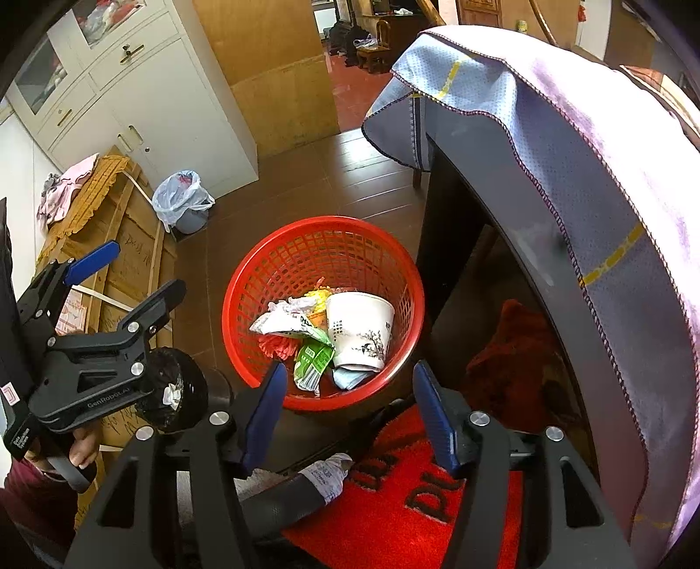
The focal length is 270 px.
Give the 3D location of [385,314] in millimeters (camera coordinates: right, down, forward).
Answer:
(39, 18, 307)

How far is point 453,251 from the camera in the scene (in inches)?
15.00

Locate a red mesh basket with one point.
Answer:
(280, 258)

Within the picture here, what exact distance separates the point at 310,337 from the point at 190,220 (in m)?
1.044

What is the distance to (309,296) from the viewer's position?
14.45 inches

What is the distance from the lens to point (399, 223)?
3.246 ft

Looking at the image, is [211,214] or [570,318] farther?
[211,214]

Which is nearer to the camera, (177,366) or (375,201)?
(177,366)

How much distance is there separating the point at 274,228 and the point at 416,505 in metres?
1.059

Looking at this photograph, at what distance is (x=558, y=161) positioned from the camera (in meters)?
0.087

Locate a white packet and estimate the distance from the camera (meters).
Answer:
(280, 321), 0.290 meters

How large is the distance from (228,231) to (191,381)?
0.706 meters

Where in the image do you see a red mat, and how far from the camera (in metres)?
(393,516), 0.171 metres

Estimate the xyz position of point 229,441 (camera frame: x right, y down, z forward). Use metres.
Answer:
(-0.036, 0.042, 0.066)

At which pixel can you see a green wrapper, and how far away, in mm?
(313, 358), 290 mm

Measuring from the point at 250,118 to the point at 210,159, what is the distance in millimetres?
403

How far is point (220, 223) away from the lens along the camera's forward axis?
110.9cm

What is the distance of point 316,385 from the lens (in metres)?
0.281

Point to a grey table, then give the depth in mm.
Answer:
[502, 184], 150 mm

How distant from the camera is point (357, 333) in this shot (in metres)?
0.284

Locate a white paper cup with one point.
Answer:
(360,328)

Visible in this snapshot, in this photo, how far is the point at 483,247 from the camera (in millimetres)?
847

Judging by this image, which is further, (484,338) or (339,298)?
(484,338)
